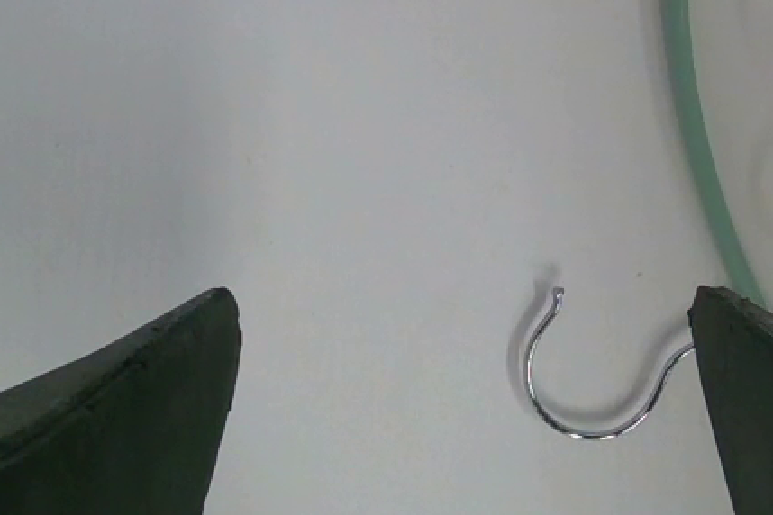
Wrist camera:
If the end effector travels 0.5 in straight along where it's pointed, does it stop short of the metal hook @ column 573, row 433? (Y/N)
Y.
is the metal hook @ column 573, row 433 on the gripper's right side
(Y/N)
Y.
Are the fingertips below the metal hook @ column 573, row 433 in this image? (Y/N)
N.
